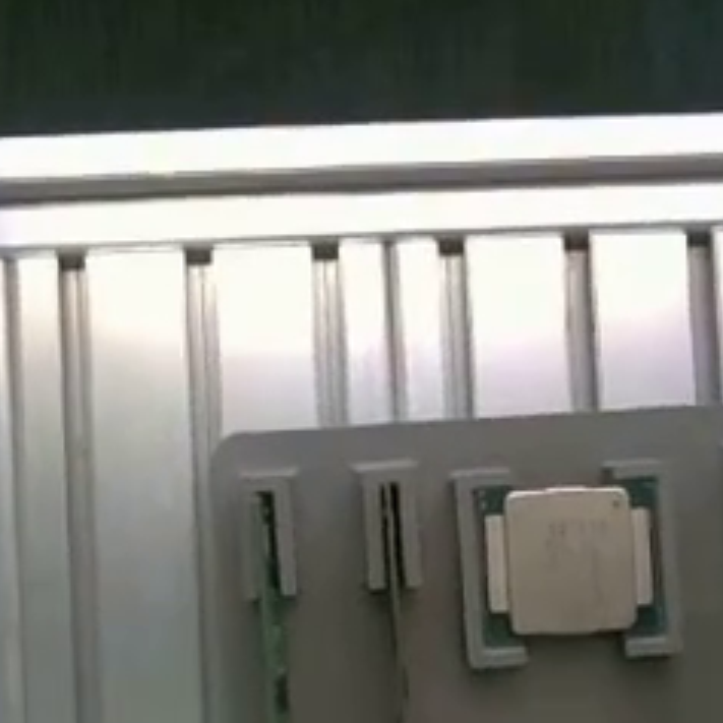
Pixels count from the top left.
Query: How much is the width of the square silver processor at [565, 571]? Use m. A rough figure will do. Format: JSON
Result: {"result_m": 0.05}
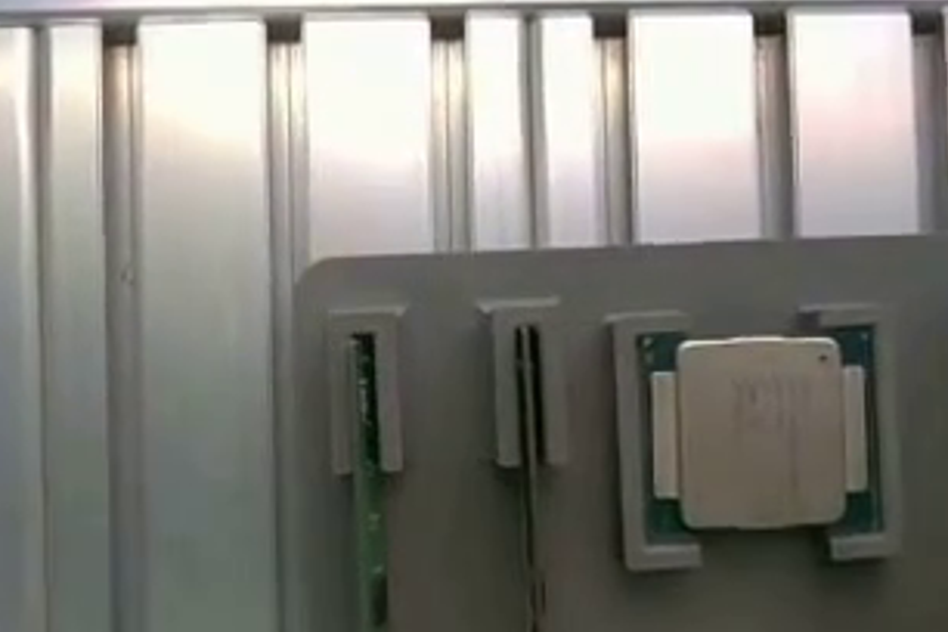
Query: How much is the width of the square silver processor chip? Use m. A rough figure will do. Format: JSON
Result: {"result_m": 0.04}
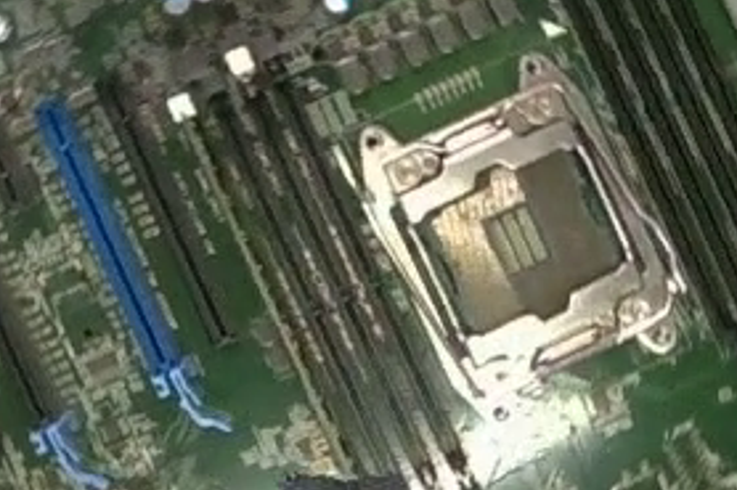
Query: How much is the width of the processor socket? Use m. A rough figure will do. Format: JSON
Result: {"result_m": 0.08}
